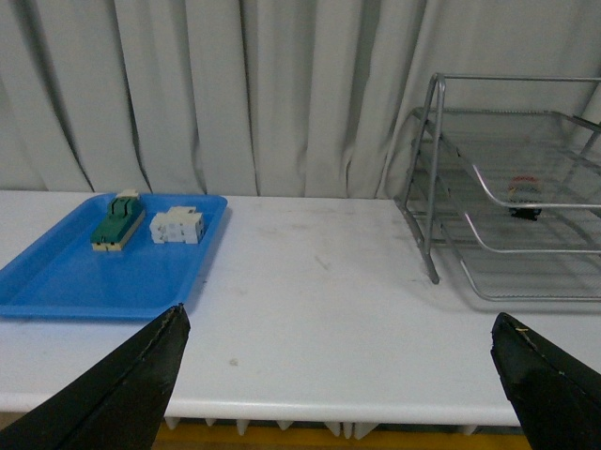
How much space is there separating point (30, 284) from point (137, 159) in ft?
0.98

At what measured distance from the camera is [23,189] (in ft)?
2.50

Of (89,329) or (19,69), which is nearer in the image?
(89,329)

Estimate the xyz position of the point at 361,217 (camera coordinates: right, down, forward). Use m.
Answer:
(0.113, -0.023, 0.698)

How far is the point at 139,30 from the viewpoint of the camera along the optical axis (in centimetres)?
58.2

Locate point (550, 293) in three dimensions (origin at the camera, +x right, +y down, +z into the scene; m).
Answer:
(0.349, 0.088, 0.517)

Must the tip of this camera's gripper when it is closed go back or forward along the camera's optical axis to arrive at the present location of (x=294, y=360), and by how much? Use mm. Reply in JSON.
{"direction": "forward", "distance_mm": 312}

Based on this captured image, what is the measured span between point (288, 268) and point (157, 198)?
310mm

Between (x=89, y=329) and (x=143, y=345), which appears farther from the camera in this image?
(x=89, y=329)

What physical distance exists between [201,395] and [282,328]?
121mm

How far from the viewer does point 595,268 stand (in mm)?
567

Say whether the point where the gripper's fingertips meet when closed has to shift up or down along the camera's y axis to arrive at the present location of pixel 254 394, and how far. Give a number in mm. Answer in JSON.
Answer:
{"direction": "down", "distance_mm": 144}

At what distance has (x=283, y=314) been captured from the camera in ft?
1.56

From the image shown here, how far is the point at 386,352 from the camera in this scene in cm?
42.5

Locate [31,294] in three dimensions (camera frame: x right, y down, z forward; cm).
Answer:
(-36.2, 8.7, 50.1)

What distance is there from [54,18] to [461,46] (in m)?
0.64

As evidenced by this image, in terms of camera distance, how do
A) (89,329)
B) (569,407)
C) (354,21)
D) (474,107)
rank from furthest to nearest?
(474,107) → (354,21) → (89,329) → (569,407)

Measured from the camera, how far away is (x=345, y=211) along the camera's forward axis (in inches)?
28.32

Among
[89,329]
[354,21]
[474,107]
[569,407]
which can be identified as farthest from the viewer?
[474,107]

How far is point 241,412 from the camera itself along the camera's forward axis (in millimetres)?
363

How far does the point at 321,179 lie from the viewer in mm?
725

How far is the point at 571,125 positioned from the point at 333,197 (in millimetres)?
435

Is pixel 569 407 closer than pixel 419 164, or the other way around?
pixel 569 407

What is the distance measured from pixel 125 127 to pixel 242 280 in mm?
377

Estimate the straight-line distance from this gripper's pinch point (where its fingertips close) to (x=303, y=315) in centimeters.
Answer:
38.3

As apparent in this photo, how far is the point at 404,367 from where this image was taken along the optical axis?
40.8cm

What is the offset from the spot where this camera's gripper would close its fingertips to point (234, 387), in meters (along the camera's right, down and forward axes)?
(-0.076, 0.140, 0.281)
